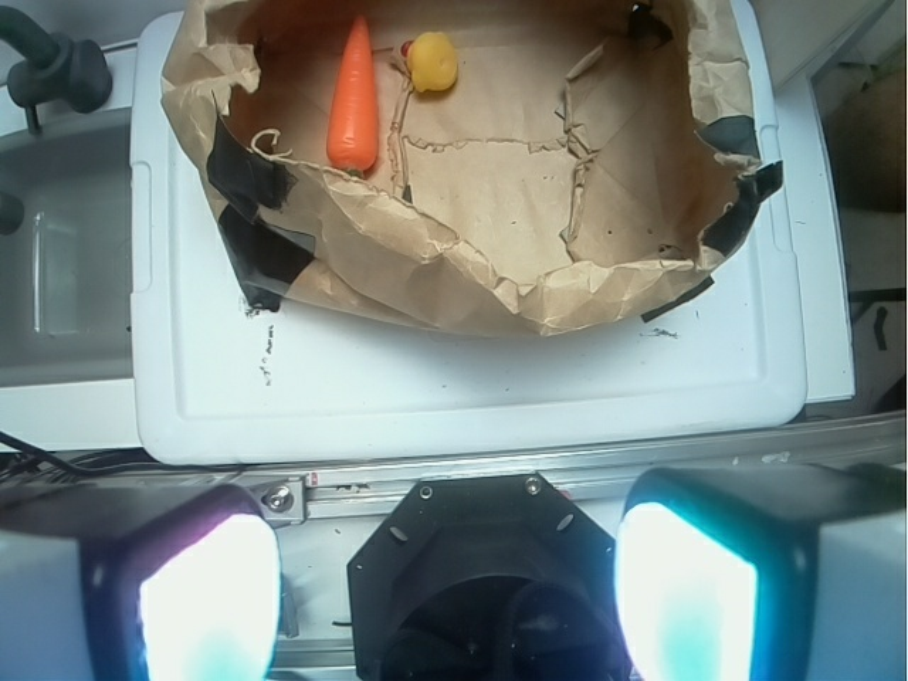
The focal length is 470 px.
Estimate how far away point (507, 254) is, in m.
0.283
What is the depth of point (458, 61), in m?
0.287
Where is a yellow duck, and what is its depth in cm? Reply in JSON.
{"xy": [433, 64], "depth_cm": 26.8}
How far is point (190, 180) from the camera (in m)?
0.289
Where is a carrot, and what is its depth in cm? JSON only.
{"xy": [351, 97], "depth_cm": 26.2}
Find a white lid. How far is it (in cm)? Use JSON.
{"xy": [427, 385], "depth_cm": 28.1}
